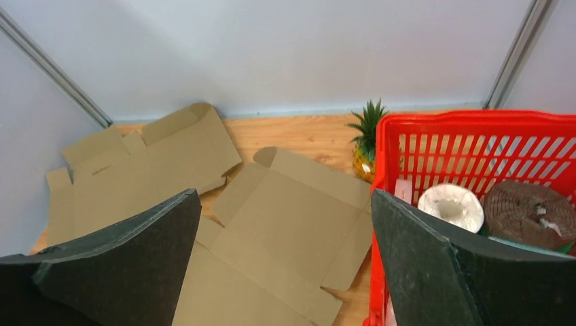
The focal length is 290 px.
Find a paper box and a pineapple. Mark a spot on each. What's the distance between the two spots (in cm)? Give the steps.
Paper box: at (132, 170), depth ≈ 83.9 cm
Pineapple: at (365, 151), depth ≈ 59.2 cm
Difference in the image plane ≈ 60.5 cm
Depth difference = 83.9 - 59.2 = 24.7 cm
Straight-line distance = √(difference in the image plane² + depth difference²) = √(60.5² + 24.7²) = 65.3 cm
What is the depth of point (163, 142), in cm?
87.9
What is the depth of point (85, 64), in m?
0.836
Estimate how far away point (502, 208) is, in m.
0.441
